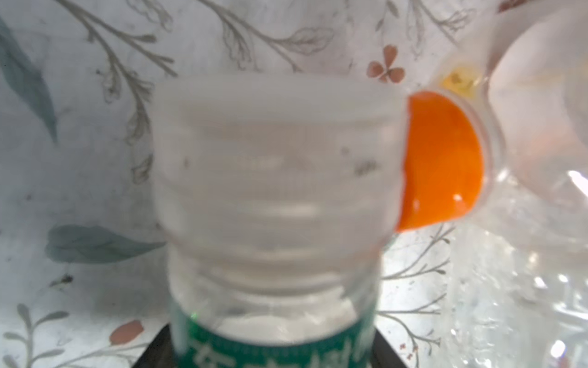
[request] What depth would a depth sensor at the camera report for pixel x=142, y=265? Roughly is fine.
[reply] approx. 10 cm
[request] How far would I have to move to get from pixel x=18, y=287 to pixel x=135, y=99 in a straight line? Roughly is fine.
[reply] approx. 6 cm
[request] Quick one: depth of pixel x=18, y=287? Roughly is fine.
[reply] approx. 8 cm
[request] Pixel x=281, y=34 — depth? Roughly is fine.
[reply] approx. 9 cm
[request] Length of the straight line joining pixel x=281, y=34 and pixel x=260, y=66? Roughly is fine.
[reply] approx. 1 cm
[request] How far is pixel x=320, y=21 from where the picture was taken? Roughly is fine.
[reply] approx. 9 cm
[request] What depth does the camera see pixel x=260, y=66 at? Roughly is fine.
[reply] approx. 9 cm
